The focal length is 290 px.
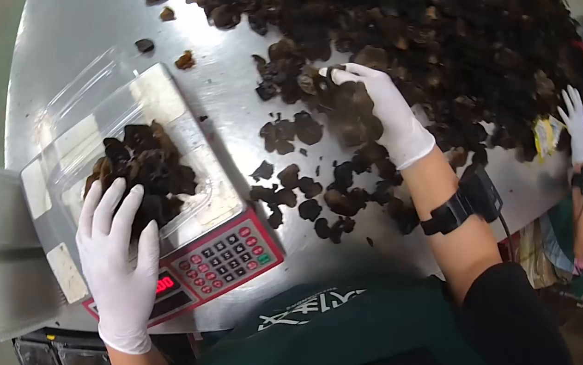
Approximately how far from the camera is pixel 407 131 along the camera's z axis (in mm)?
311

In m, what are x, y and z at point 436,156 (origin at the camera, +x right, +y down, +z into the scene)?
(0.179, -0.027, 0.314)

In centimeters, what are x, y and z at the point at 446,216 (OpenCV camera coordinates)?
(19.0, 4.4, 30.8)

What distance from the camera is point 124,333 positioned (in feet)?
0.714

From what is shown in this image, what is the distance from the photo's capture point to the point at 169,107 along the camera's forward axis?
0.309m

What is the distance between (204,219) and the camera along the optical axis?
1.000 ft

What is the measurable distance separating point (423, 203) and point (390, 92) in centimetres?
14.0

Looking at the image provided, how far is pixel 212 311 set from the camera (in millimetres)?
405

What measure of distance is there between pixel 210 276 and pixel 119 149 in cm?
20.0

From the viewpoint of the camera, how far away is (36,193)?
287 mm

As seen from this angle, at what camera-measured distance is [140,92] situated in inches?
11.87

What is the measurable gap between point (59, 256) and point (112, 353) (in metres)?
0.160

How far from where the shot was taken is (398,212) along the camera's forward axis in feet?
1.406

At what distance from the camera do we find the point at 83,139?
29.5cm

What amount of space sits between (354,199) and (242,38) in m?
0.318

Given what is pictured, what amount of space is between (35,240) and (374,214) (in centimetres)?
51.8

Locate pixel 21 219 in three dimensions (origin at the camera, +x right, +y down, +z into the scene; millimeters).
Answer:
(-389, 67, 272)

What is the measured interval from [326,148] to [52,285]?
505 millimetres
